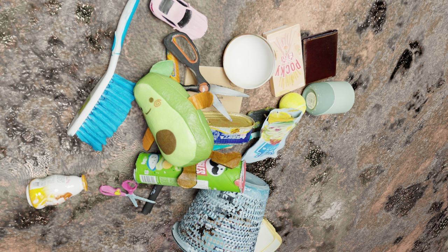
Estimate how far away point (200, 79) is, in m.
0.64
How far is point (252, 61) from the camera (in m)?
0.65
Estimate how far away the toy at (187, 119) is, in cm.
61.1
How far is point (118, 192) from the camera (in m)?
0.73
